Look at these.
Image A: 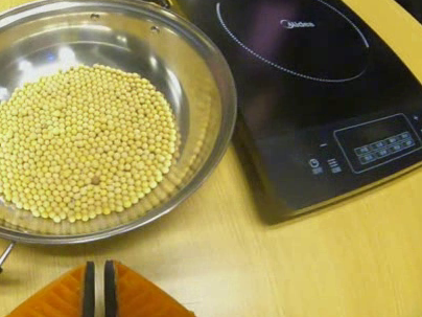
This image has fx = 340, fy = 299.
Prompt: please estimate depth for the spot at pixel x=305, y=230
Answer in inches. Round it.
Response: 11 inches or so.

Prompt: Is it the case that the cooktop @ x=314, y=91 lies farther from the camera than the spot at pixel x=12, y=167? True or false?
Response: True

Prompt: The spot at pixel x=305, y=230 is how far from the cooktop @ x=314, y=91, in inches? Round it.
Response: Close to 6 inches.

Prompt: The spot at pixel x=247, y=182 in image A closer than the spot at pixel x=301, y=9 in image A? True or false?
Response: True

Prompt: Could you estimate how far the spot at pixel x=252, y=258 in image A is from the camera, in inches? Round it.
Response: I'd say 10 inches.

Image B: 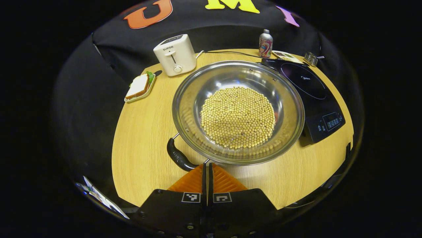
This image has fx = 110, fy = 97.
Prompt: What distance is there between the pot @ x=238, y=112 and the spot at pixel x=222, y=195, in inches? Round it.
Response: 8 inches

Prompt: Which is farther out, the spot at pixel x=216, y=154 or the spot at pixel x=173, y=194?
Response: I think the spot at pixel x=216, y=154.

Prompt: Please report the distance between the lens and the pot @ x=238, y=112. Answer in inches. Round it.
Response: 9 inches or so.

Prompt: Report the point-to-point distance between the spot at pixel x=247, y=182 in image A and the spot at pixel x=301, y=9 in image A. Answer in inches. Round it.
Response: 11 inches or so.

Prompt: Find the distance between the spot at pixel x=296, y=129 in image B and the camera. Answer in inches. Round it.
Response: Its depth is about 6 inches.

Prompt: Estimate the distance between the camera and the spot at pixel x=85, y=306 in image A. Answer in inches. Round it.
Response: I'd estimate 4 inches.

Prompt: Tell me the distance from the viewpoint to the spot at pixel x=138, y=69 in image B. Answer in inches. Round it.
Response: Looks like 20 inches.

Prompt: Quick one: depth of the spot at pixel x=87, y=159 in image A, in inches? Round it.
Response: Maybe 10 inches.

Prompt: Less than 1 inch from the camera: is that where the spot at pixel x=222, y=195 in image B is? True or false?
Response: False

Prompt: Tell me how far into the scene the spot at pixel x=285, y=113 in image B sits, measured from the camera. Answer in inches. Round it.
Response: Depth: 7 inches.

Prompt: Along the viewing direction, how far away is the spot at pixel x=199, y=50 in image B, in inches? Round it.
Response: The depth is 19 inches.

